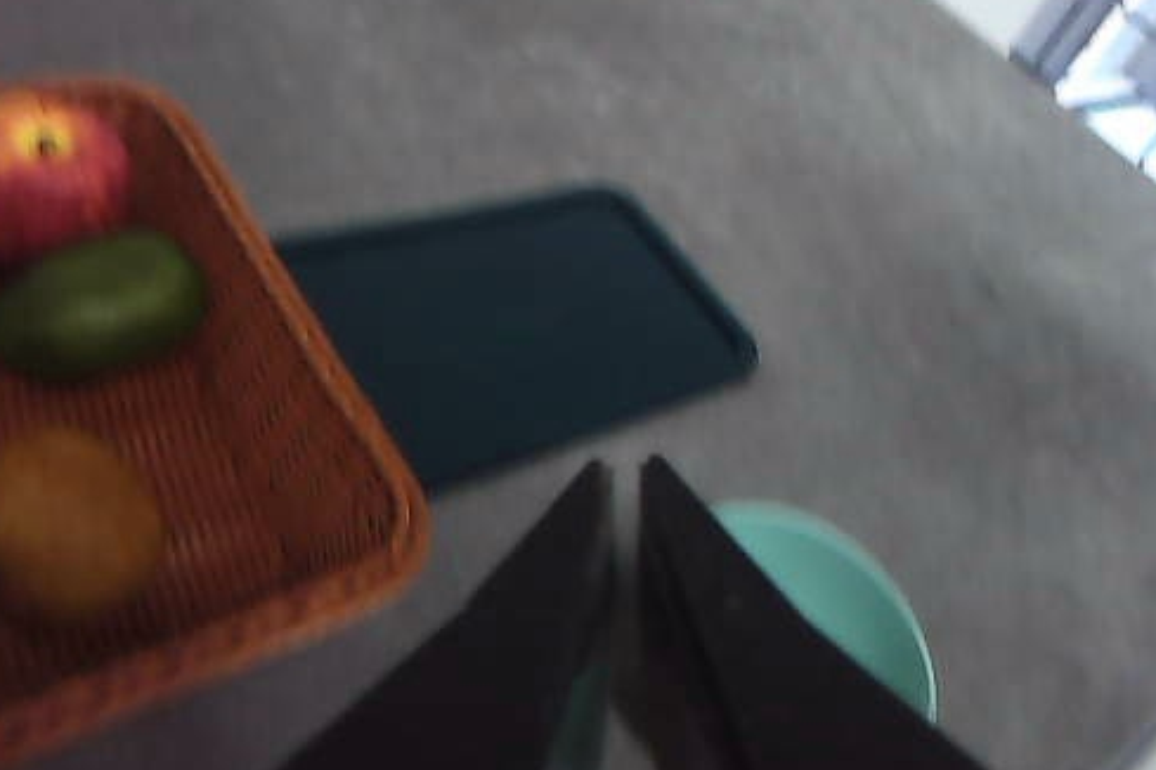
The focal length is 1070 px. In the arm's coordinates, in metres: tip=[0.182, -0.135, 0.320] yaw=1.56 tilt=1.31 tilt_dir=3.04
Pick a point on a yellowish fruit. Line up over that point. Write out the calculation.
Yellowish fruit: pixel (60, 523)
Going straight down, the gripper lands: below the image
Error right in the image ≈ -0.118 m
Error up in the image ≈ 0.146 m
Image right, in the arm's axes = (cos(yaw), sin(yaw)) = (cos(1.56), sin(1.56)) = (0.011, 1.000)
Image up, in the arm's axes = (-sin(yaw), cos(yaw)) = (-1.000, 0.011)
Move = error right × image right + error up × image up = -0.118 × (0.011, 1.000) + 0.146 × (-1.000, 0.011) = (-0.147, -0.116) m
Goal = tip + move = (0.182, -0.135) + (-0.147, -0.116) = (0.035, -0.251) m
Length of the move = √((-0.147)² + (-0.116)²) = 0.187 m
Lined up before the move (within 0.02 m)? 0.187 ≥ 0.02, so no
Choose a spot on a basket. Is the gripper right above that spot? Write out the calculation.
Basket: pixel (329, 442)
Going straight down, the gripper lands: below the image
Error right in the image ≈ -0.043 m
Error up in the image ≈ 0.204 m
Image right, in the arm's axes = (cos(yaw), sin(yaw)) = (cos(1.56), sin(1.56)) = (0.011, 1.000)
Image up, in the arm's axes = (-sin(yaw), cos(yaw)) = (-1.000, 0.011)
Move = error right × image right + error up × image up = -0.043 × (0.011, 1.000) + 0.204 × (-1.000, 0.011) = (-0.204, -0.041) m
Goal = tip + move = (0.182, -0.135) + (-0.204, -0.041) = (-0.022, -0.176) m
Length of the move = √((-0.204)² + (-0.041)²) = 0.208 m
Lined up (within 0.02 m)? 0.208 ≥ 0.02, so no
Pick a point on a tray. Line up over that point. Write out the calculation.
Tray: pixel (492, 329)
Going straight down, the gripper lands: below the image
Error right in the image ≈ 0.017 m
Error up in the image ≈ 0.340 m
Image right, in the arm's axes = (cos(yaw), sin(yaw)) = (cos(1.56), sin(1.56)) = (0.011, 1.000)
Image up, in the arm's axes = (-sin(yaw), cos(yaw)) = (-1.000, 0.011)
Move = error right × image right + error up × image up = 0.017 × (0.011, 1.000) + 0.340 × (-1.000, 0.011) = (-0.340, 0.021) m
Goal = tip + move = (0.182, -0.135) + (-0.340, 0.021) = (-0.158, -0.114) m
Length of the move = √((-0.340)² + 0.021²) = 0.341 m
Lined up before the move (within 0.02 m)? 0.341 ≥ 0.02, so no
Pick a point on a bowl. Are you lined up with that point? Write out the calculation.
Bowl: pixel (835, 596)
Going straight down, the gripper lands: below the image
Error right in the image ≈ 0.184 m
Error up in the image ≈ 0.207 m
Image right, in the arm's axes = (cos(yaw), sin(yaw)) = (cos(1.56), sin(1.56)) = (0.011, 1.000)
Image up, in the arm's axes = (-sin(yaw), cos(yaw)) = (-1.000, 0.011)
Move = error right × image right + error up × image up = 0.184 × (0.011, 1.000) + 0.207 × (-1.000, 0.011) = (-0.205, 0.186) m
Goal = tip + move = (0.182, -0.135) + (-0.205, 0.186) = (-0.023, 0.051) m
Length of the move = √((-0.205)² + 0.186²) = 0.277 m
Lined up (within 0.02 m)? 0.277 ≥ 0.02, so no
